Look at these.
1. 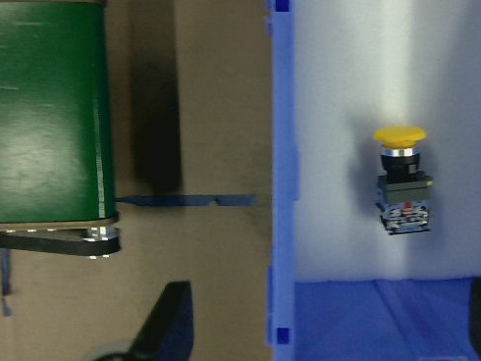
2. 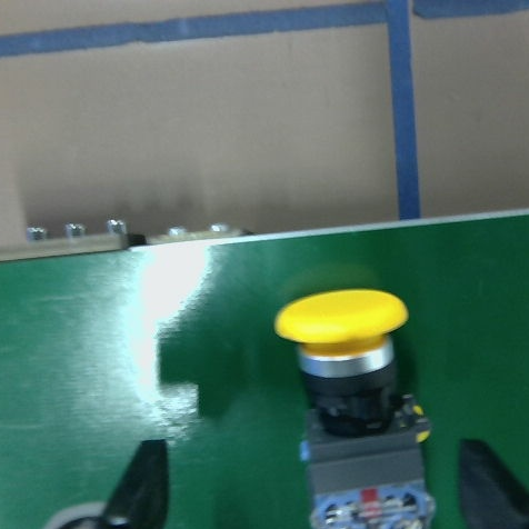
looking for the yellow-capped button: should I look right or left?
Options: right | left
right
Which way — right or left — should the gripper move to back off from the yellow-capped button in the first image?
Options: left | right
left
